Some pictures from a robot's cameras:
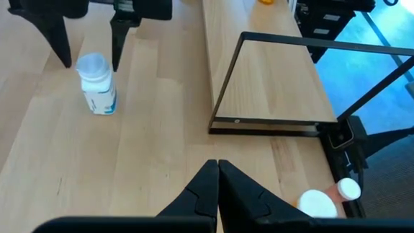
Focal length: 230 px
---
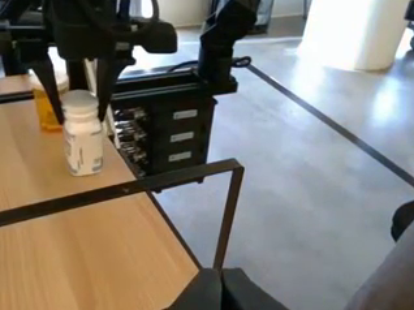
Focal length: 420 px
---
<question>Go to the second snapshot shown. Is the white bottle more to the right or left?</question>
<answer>left</answer>
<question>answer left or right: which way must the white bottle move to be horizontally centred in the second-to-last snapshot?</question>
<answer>right</answer>
